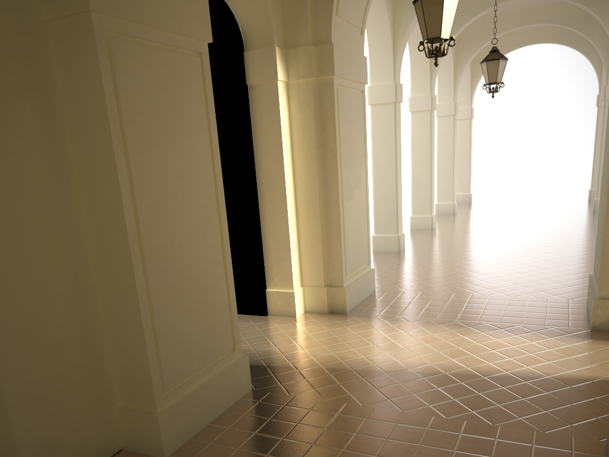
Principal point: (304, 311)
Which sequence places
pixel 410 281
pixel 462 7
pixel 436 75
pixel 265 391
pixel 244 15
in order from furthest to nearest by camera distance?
pixel 436 75 → pixel 462 7 → pixel 410 281 → pixel 244 15 → pixel 265 391

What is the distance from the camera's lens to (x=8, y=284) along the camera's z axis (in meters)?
3.73

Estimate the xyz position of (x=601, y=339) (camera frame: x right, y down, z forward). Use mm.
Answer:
(3782, 354, 6630)

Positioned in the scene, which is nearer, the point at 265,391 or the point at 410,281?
the point at 265,391

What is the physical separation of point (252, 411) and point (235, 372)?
1.53ft

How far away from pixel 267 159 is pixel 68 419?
16.6 ft

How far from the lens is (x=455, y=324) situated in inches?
298

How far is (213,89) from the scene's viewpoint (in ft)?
25.8

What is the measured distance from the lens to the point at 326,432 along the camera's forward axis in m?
4.88

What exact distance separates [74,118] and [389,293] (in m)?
6.52

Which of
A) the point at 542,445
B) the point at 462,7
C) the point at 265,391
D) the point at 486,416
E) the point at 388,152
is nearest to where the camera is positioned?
the point at 542,445

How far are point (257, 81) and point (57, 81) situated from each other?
411 centimetres

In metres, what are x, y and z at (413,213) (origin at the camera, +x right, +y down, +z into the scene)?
(3.49, -3.12, 16.64)

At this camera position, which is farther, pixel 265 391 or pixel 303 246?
pixel 303 246

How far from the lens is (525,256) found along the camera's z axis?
11.7m

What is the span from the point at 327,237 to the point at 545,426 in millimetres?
4595

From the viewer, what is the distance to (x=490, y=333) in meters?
7.11

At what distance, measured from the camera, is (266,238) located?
27.3 feet

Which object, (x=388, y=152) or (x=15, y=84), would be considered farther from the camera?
(x=388, y=152)

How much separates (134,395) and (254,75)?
17.0ft

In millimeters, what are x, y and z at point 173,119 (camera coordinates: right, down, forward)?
(-1139, -1669, 4522)

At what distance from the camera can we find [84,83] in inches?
153

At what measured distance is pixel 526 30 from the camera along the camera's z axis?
20.3m
